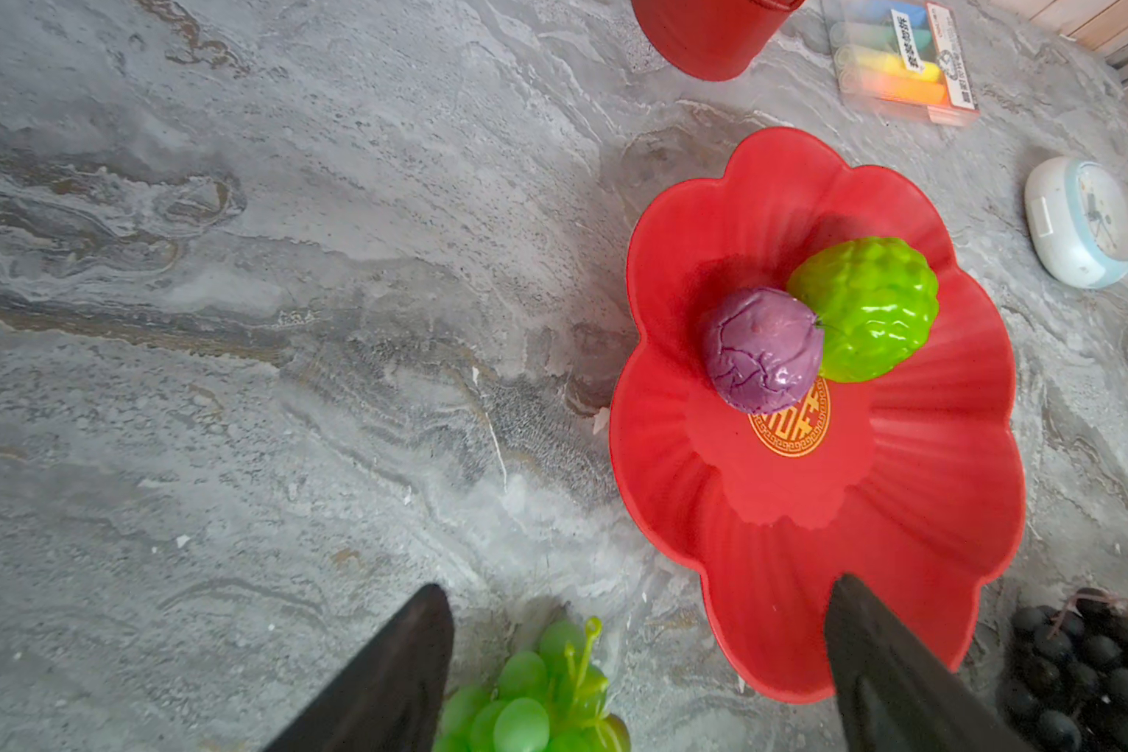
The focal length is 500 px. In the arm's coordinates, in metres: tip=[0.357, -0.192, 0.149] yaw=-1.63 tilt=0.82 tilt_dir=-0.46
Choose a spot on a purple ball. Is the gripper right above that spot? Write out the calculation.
Purple ball: pixel (760, 351)
Going straight down, the gripper lands at: (512, 535)
Offset right in the image ~ 0.096 m
Offset up in the image ~ 0.072 m
Image right, in the arm's axes = (cos(yaw), sin(yaw)) = (cos(-1.63), sin(-1.63)) = (-0.059, -0.998)
Image up, in the arm's axes = (-sin(yaw), cos(yaw)) = (0.998, -0.059)
Move = offset right * image right + offset up * image up = 0.096 * (-0.059, -0.998) + 0.072 * (0.998, -0.059) = (0.066, -0.100) m
Target = tip + move = (0.357, -0.192) + (0.066, -0.100) = (0.423, -0.292) m
Distance to move = sqrt(0.066**2 + (-0.100)**2) = 0.120 m
Lined up (within 0.02 m)? 0.120 >= 0.02, so no
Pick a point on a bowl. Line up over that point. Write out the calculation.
Bowl: pixel (933, 451)
Going straight down, the gripper lands at: (512, 535)
Offset right in the image ~ 0.239 m
Offset up in the image ~ 0.033 m
Image right, in the arm's axes = (cos(yaw), sin(yaw)) = (cos(-1.63), sin(-1.63)) = (-0.059, -0.998)
Image up, in the arm's axes = (-sin(yaw), cos(yaw)) = (0.998, -0.059)
Move = offset right * image right + offset up * image up = 0.239 * (-0.059, -0.998) + 0.033 * (0.998, -0.059) = (0.019, -0.240) m
Target = tip + move = (0.357, -0.192) + (0.019, -0.240) = (0.376, -0.432) m
Distance to move = sqrt(0.019**2 + (-0.240)**2) = 0.241 m
Lined up before the move (within 0.02 m)? 0.241 >= 0.02, so no
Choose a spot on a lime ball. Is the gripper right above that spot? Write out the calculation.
Lime ball: pixel (866, 308)
Going straight down, the gripper lands at: (512, 535)
Offset right in the image ~ 0.151 m
Offset up in the image ~ 0.093 m
Image right, in the arm's axes = (cos(yaw), sin(yaw)) = (cos(-1.63), sin(-1.63)) = (-0.059, -0.998)
Image up, in the arm's axes = (-sin(yaw), cos(yaw)) = (0.998, -0.059)
Move = offset right * image right + offset up * image up = 0.151 * (-0.059, -0.998) + 0.093 * (0.998, -0.059) = (0.084, -0.156) m
Target = tip + move = (0.357, -0.192) + (0.084, -0.156) = (0.441, -0.348) m
Distance to move = sqrt(0.084**2 + (-0.156)**2) = 0.177 m
Lined up (within 0.02 m)? 0.177 >= 0.02, so no
